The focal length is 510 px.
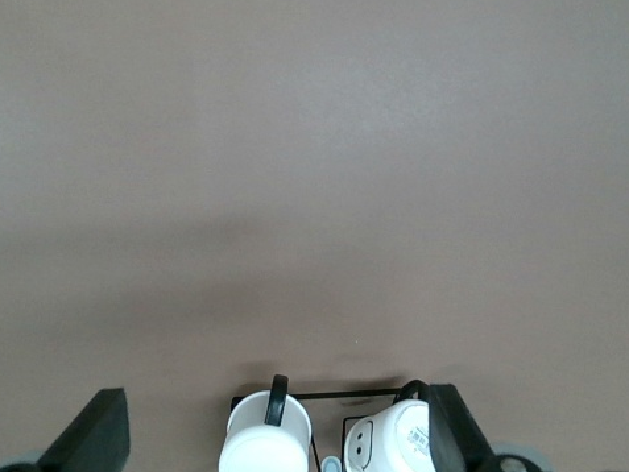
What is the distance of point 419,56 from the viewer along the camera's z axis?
1.905 ft

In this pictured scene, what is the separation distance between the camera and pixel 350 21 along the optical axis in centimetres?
57.2

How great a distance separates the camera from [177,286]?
62.3 centimetres

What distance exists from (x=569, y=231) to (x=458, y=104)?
208 mm

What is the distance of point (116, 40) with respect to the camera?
56.8cm

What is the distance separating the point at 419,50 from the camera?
1.901 feet

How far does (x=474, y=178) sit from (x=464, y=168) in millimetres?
17

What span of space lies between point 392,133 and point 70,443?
52.6cm

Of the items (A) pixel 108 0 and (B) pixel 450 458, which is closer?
(B) pixel 450 458

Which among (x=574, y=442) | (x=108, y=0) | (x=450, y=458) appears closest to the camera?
(x=450, y=458)

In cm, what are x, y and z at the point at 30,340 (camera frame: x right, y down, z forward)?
(-34.9, 12.9, 62.9)

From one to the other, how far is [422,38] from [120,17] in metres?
0.346

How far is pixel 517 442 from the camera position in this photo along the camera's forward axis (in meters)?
0.671

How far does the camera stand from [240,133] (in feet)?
1.941

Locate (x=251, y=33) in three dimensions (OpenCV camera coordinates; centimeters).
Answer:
(-7.2, -23.2, 57.1)

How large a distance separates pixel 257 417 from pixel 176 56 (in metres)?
0.407

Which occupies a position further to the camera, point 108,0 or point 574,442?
point 574,442

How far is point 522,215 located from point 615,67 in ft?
0.667

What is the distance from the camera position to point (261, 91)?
0.584m

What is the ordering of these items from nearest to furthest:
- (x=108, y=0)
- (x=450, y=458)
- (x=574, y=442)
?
(x=450, y=458) < (x=108, y=0) < (x=574, y=442)

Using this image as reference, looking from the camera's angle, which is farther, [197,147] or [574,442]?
[574,442]

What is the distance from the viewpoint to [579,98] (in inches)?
23.39

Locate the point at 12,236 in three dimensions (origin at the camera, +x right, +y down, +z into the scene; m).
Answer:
(-0.361, 0.001, 0.606)
